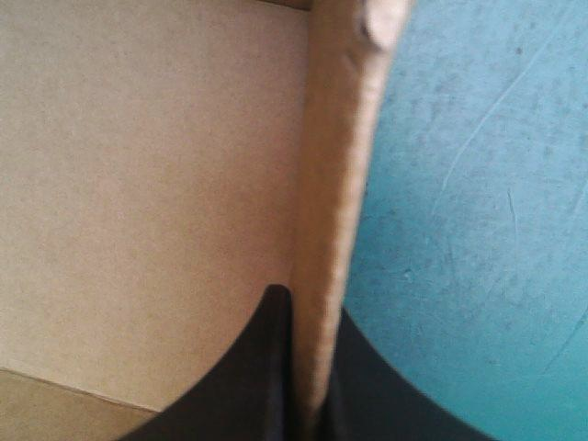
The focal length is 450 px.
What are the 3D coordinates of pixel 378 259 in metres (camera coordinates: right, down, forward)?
(0.033, 0.024, 0.177)

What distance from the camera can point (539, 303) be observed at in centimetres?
17.5

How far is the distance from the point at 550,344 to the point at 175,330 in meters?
0.146

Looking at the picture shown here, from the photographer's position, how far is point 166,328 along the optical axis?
18.1 cm

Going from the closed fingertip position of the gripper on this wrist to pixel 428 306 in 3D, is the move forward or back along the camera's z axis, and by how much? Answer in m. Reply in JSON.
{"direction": "forward", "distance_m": 0.057}

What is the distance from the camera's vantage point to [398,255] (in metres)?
0.176

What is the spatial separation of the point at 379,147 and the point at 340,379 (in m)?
0.109

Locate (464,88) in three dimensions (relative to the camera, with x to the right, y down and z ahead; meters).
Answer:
(0.061, -0.039, 0.163)

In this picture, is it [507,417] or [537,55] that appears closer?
[537,55]

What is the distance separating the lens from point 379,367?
0.080 m

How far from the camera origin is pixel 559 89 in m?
0.160

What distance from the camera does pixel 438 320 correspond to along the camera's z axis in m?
0.180

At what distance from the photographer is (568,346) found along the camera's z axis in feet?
0.579

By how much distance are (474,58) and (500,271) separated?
0.080 meters

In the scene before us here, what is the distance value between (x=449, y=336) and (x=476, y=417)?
0.120 ft

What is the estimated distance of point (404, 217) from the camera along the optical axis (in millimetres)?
173

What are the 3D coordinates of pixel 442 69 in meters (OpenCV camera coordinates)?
(0.053, -0.046, 0.163)

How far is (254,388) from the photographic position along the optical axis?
0.073 metres

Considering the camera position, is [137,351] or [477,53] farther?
[137,351]

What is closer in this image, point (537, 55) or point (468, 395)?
point (537, 55)

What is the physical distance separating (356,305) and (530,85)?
103 mm

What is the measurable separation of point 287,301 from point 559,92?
0.410ft

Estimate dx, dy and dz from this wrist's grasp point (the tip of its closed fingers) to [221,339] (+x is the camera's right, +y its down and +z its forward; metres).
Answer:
(-0.029, 0.023, 0.058)

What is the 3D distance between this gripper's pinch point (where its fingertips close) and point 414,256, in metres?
0.071

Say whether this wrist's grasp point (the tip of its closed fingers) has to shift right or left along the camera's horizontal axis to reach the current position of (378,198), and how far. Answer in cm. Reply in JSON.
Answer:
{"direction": "right", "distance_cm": 3.1}
